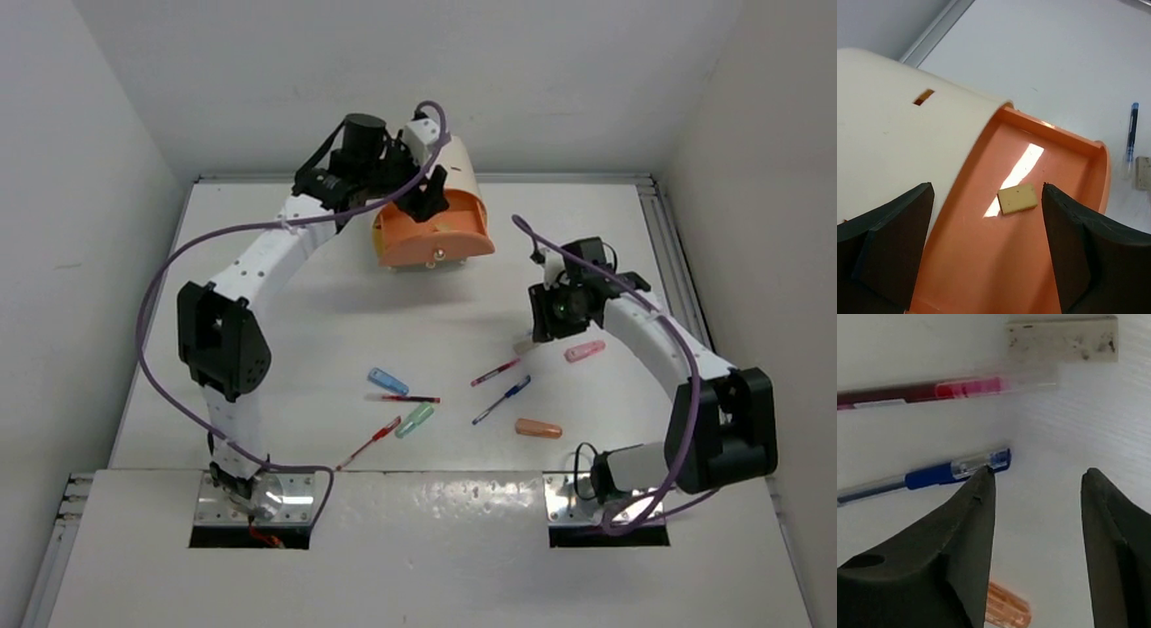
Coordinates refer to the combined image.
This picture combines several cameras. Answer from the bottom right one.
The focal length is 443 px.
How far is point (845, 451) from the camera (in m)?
0.26
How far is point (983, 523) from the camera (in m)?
0.12
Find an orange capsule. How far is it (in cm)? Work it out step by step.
Pixel: (1004, 606)
Edges: (996, 625), (1014, 594)
Span in pixels = √((1014 − 996)² + (625 − 594)²) = 36 px
Real span ≈ 2.3 cm
Distance = focal length × real span / span in pixels = 443 × 2.3 / 36 = 28.3 cm
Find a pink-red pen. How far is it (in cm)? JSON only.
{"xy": [920, 392], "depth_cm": 23.2}
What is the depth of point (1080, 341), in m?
0.21
